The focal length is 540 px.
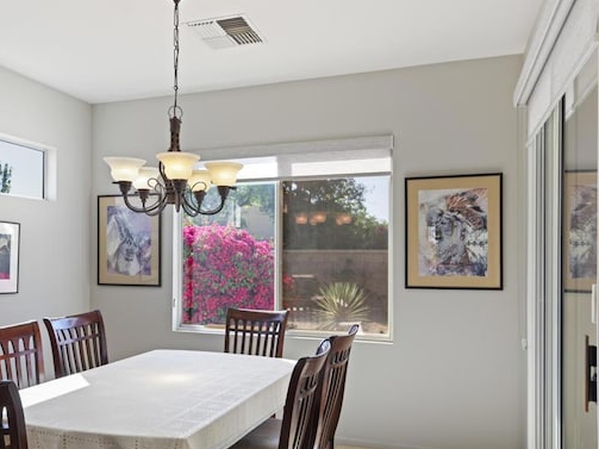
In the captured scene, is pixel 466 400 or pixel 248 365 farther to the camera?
pixel 466 400

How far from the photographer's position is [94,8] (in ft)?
9.30

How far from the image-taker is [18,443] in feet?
4.81

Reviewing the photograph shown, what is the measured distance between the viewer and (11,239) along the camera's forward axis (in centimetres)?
373

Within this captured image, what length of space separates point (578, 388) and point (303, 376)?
113 cm

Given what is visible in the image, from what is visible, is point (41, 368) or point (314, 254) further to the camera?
point (314, 254)

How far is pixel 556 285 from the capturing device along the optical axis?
264 cm

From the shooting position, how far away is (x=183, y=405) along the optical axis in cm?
210

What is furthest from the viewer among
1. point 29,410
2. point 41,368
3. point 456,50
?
point 456,50

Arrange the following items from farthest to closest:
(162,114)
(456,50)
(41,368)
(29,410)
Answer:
1. (162,114)
2. (456,50)
3. (41,368)
4. (29,410)

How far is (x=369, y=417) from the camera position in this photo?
12.4 feet

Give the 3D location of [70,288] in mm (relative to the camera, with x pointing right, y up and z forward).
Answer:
(-1871, -526, 4347)

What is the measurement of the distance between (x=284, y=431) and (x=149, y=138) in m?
3.23

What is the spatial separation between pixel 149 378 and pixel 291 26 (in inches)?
80.9

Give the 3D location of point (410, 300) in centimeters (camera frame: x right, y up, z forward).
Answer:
(75, -52, 375)

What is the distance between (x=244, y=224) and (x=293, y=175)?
553 millimetres

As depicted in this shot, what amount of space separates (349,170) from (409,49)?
929mm

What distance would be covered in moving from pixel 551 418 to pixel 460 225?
133 centimetres

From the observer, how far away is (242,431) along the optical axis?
2.13 meters

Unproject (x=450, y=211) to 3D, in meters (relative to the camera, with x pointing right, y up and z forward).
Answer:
(1.00, 0.09, 3.68)

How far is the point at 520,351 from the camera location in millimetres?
3496

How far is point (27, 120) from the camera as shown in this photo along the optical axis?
3906 millimetres

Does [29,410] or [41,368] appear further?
[41,368]
